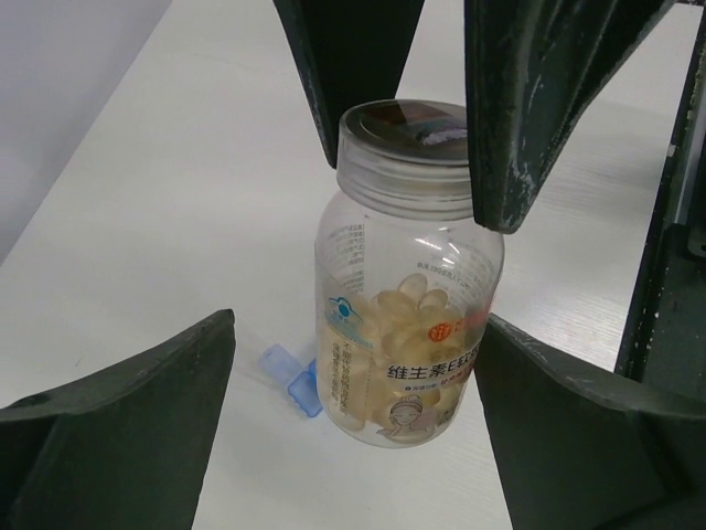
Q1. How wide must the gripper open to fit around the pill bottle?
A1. ~5.0 centimeters

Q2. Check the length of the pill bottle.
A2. ~10.4 centimeters

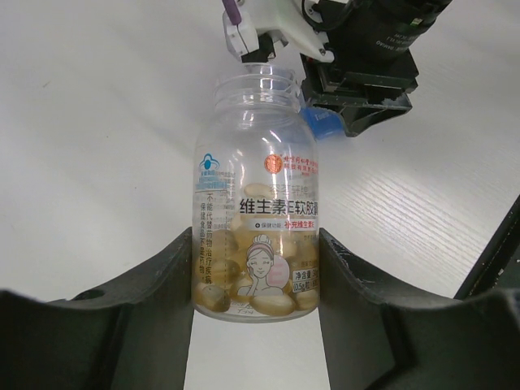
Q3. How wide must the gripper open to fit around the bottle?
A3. ~4.7 centimeters

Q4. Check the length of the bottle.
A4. ~9.5 centimeters

